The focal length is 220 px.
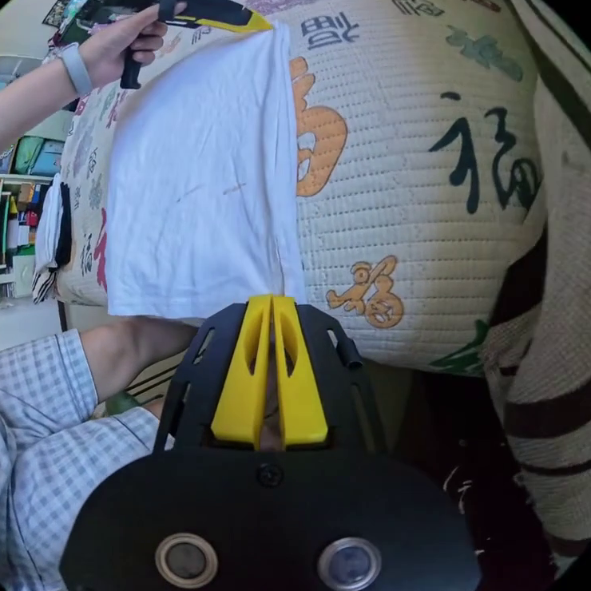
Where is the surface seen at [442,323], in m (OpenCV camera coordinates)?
(0.135, 0.025, 0.182)

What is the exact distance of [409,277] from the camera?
189mm

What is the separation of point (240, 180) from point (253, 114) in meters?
0.088

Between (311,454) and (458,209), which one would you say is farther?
(458,209)

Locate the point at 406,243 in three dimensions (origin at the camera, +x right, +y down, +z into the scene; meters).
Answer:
(0.100, -0.047, 0.185)

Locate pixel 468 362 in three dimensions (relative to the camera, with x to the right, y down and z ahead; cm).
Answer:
(17.2, 6.3, 17.9)

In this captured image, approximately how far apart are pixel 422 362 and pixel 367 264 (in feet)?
0.374

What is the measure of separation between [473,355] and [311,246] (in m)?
0.194

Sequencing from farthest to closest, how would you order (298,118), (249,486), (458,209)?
(298,118) > (458,209) > (249,486)

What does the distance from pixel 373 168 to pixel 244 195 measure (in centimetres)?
13.6

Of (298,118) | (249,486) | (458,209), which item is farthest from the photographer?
(298,118)

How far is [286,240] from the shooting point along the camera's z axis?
0.218m

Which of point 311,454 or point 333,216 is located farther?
point 333,216

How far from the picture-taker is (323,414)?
0.207ft

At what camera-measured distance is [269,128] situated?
207 mm

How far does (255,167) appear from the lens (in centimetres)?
22.2

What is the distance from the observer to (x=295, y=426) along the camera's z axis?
5.9 cm

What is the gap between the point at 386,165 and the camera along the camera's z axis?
0.586 ft

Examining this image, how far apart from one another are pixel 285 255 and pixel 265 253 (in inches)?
0.86

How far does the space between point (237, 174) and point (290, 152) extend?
0.214ft

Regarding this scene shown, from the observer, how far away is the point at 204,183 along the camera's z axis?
244 millimetres

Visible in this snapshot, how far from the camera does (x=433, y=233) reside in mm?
172
